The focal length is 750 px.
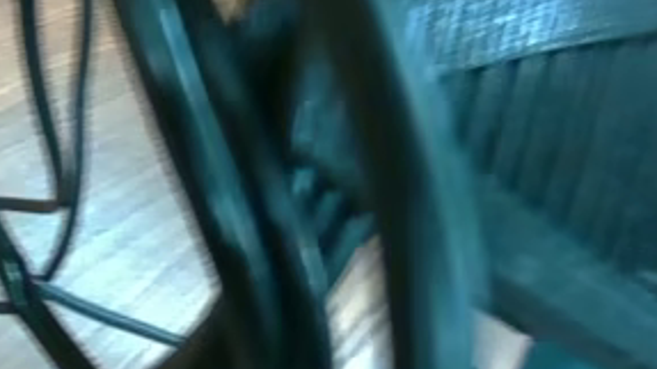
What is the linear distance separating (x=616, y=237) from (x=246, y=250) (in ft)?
0.153

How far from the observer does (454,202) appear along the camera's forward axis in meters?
0.084

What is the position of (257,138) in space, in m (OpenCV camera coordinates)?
(-0.008, -0.005, 0.079)

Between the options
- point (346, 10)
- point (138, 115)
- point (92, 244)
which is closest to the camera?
point (346, 10)

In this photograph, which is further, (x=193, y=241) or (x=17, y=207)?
(x=193, y=241)

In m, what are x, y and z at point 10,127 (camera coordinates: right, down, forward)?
(-0.164, -0.030, 0.364)

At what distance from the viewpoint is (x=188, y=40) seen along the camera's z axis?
3.05 inches

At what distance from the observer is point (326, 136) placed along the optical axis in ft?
0.259

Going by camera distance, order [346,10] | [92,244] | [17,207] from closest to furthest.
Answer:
[346,10], [17,207], [92,244]

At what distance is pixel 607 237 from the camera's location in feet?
0.318

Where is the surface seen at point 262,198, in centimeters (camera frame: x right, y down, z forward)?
(-0.7, 0.2, 8.1)

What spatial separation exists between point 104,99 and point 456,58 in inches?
14.46

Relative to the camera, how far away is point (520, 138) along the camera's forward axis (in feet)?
0.297

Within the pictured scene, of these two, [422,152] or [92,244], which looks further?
[92,244]

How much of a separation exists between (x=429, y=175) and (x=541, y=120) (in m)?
0.019

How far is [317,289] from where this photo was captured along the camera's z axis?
86mm

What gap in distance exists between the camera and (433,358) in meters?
0.084

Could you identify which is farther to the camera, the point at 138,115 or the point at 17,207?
the point at 138,115

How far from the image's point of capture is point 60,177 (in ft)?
1.241

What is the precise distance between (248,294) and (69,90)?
0.353 m

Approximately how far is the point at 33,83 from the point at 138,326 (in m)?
0.143

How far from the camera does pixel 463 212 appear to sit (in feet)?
0.281
